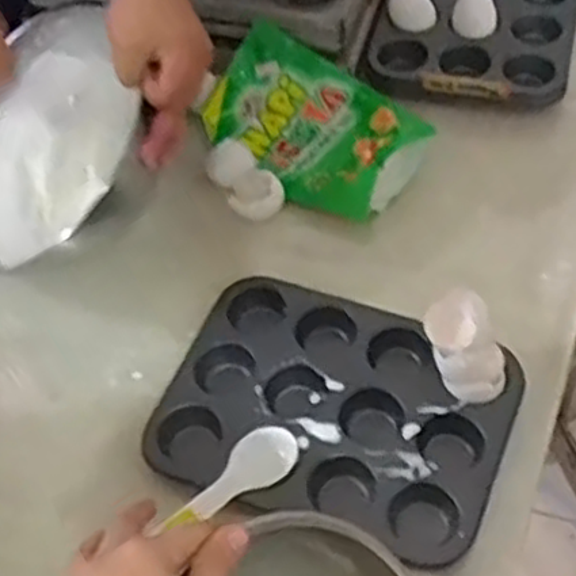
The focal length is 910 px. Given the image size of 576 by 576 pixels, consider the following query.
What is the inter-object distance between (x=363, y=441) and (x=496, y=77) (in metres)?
0.392

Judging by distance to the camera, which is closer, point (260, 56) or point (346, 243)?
point (346, 243)

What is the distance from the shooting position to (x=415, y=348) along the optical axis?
0.713 metres

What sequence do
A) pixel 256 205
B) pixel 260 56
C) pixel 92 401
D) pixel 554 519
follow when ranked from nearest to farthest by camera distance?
pixel 92 401 → pixel 256 205 → pixel 260 56 → pixel 554 519

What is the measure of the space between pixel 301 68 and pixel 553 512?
2.599 feet

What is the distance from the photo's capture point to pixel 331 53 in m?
0.834

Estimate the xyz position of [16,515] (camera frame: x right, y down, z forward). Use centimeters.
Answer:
(-20.4, 17.1, 68.0)

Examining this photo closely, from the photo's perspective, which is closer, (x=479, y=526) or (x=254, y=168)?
(x=479, y=526)

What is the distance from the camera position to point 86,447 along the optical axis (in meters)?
0.709

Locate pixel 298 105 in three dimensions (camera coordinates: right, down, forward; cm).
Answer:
(1.0, -17.0, 86.2)

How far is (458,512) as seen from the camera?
0.615m

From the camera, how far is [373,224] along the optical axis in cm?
81.3

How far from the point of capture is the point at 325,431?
65.6 centimetres

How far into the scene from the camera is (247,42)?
0.857 meters

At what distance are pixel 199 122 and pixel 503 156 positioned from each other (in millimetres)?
288

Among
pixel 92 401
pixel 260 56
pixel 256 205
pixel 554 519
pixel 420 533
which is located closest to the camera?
pixel 420 533

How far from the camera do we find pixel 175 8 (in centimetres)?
68.0

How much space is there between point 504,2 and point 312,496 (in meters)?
0.538

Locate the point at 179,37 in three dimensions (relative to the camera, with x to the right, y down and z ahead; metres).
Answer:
(-0.078, -0.181, 0.675)

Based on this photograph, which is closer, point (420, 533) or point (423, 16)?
point (420, 533)

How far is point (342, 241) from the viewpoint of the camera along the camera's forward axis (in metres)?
0.803

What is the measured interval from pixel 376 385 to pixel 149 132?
255mm

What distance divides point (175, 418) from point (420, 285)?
9.46 inches
